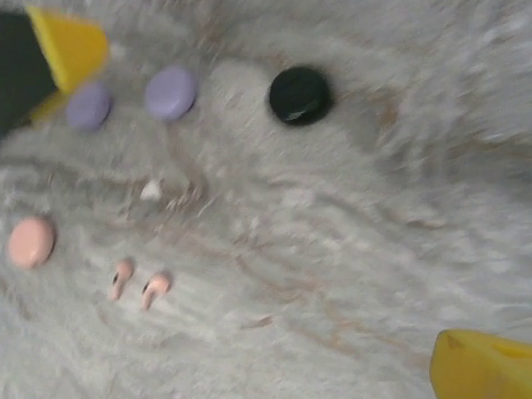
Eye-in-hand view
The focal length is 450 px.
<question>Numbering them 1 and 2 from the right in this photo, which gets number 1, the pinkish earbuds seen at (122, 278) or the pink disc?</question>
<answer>the pinkish earbuds</answer>
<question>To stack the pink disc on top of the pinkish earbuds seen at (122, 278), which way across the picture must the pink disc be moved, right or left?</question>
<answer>right</answer>
